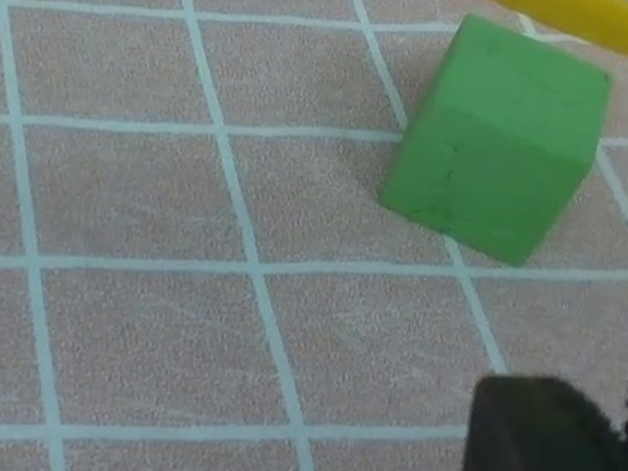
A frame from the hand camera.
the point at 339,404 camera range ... 0.30 metres
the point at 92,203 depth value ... 0.31 metres
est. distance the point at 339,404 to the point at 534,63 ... 0.09 metres
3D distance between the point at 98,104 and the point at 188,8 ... 0.05 metres
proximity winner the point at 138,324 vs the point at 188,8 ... the point at 138,324
